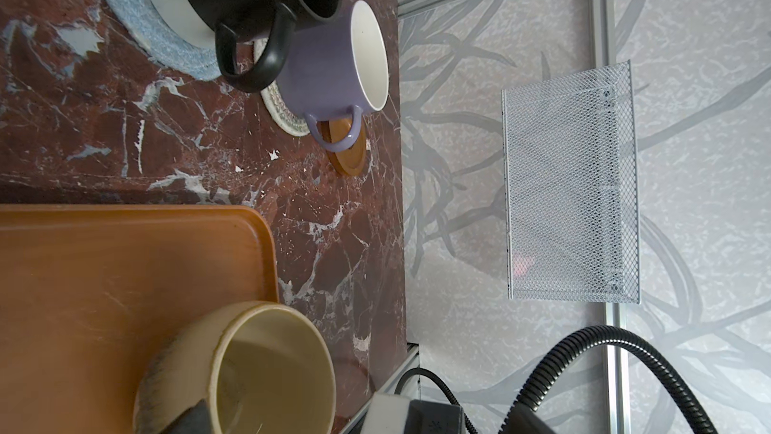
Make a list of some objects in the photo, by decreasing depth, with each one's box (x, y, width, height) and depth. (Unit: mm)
1. white metal mesh basket: [503, 62, 137, 241]; 584 mm
2. brown wooden coaster: [318, 118, 49, 58]; 444 mm
3. white patterned coaster: [253, 39, 57, 98]; 335 mm
4. purple mug: [276, 0, 113, 152]; 276 mm

